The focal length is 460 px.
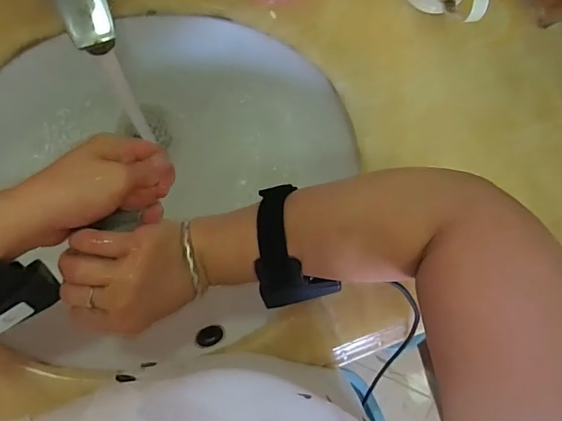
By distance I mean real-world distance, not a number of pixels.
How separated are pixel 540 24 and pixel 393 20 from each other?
0.163m

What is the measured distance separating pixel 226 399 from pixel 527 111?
43.8 cm

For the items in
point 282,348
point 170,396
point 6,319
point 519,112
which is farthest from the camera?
point 519,112

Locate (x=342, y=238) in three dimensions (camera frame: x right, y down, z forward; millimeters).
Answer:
(44, 19, 320)

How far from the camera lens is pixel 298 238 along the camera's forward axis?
13.08 inches

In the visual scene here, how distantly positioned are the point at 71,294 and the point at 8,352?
125 mm

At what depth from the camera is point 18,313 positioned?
0.330m

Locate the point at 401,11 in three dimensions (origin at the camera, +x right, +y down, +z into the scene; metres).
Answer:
(0.124, -0.204, 0.462)

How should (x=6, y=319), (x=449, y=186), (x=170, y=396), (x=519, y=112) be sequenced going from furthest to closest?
(x=519, y=112), (x=6, y=319), (x=449, y=186), (x=170, y=396)

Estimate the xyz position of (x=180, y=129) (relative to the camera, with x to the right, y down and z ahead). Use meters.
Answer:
(-0.118, -0.096, 0.539)

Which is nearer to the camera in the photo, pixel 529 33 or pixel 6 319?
pixel 6 319

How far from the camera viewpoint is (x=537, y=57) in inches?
18.68

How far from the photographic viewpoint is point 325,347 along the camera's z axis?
1.487ft

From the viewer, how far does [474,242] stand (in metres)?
0.264

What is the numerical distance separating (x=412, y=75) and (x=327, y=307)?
25.2 centimetres

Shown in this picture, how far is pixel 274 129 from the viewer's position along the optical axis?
1.763ft

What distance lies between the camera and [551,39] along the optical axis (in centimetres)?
47.4

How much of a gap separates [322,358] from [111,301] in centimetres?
22.3

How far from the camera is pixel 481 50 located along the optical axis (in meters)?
0.466

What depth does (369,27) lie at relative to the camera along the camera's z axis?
0.460 meters

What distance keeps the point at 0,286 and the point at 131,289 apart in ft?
0.284

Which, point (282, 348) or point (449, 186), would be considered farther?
point (282, 348)

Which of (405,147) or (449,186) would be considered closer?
(449,186)
